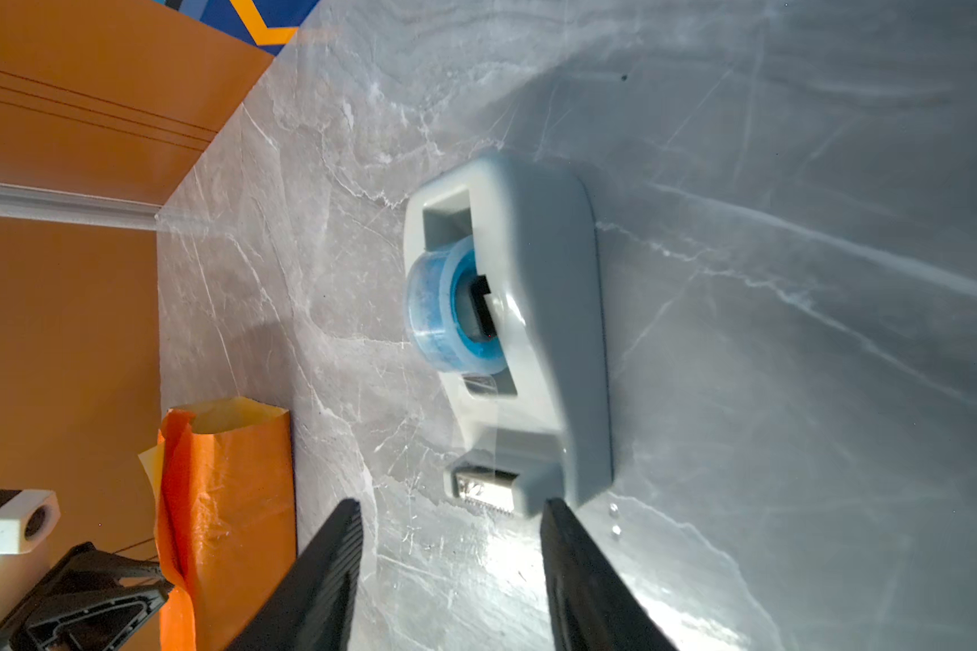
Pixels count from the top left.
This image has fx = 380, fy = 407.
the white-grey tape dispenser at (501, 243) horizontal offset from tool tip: Right by 17 millimetres
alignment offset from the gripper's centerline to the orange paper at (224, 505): Left by 163 millimetres; down by 166 millimetres
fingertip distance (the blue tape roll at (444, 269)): 63 millimetres
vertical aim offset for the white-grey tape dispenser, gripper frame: Up by 50 millimetres
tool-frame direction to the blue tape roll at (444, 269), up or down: Up
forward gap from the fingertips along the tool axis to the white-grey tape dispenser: 48 millimetres
